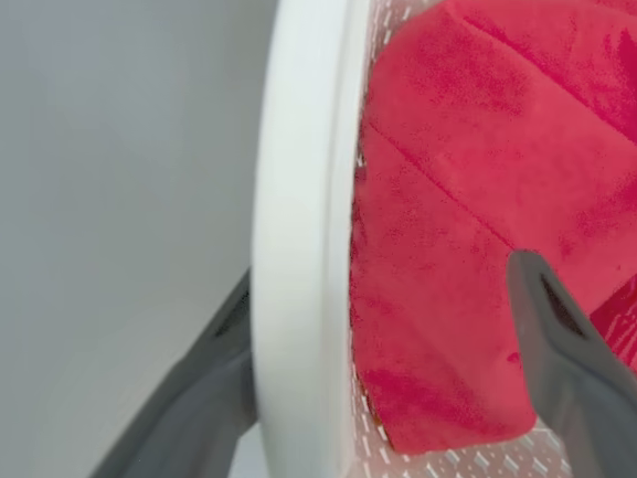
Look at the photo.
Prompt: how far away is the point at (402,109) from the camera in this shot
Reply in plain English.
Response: 14.1 cm, roughly.

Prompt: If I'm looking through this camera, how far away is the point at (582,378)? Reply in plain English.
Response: Depth: 7.1 cm.

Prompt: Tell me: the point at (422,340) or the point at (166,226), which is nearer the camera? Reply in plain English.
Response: Closer: the point at (422,340)

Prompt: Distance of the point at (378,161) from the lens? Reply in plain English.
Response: 14.1 cm, roughly.

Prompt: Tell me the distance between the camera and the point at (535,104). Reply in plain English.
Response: Depth: 13.2 cm.

